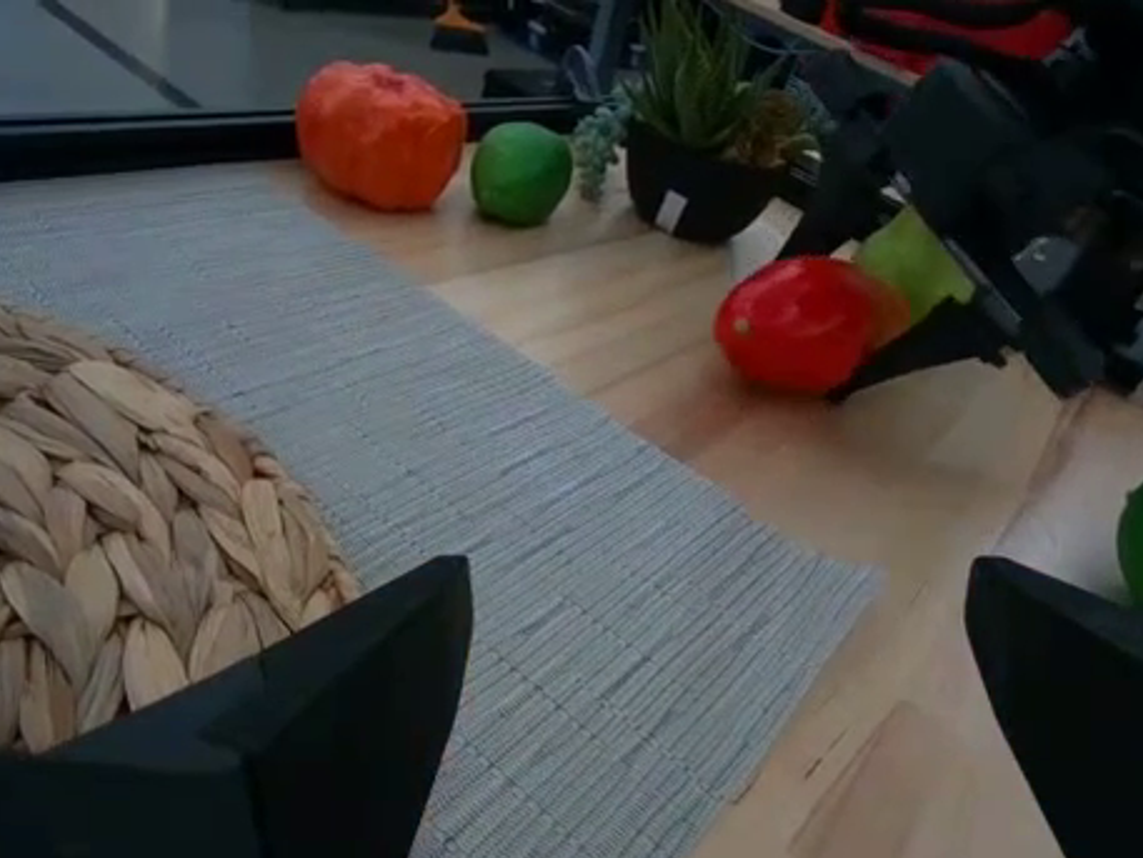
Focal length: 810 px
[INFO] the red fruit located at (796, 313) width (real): 7 cm.
